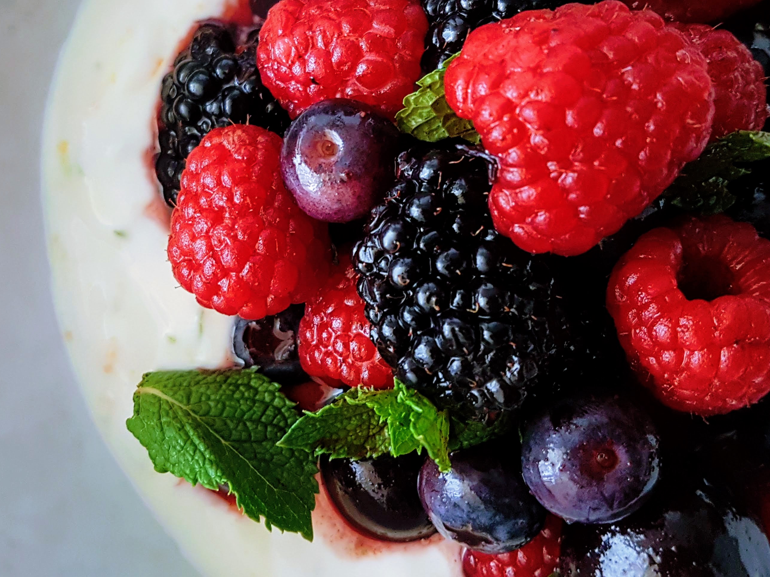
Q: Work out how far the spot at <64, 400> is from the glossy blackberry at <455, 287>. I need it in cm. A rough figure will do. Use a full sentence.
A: The vector from the spot at <64, 400> to the glossy blackberry at <455, 287> has a length of 7cm.
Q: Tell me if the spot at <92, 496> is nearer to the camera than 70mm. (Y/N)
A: N
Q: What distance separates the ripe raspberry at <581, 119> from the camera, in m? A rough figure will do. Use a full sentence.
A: Along the camera's viewing axis, the ripe raspberry at <581, 119> is 0.09m out.
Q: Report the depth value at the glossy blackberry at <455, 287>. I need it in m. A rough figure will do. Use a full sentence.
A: The estimated depth of the glossy blackberry at <455, 287> from the camera is 0.10m.
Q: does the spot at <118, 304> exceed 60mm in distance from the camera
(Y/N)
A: Y
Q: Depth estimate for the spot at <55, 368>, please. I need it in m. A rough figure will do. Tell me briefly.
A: The spot at <55, 368> sits 0.14m from the camera.
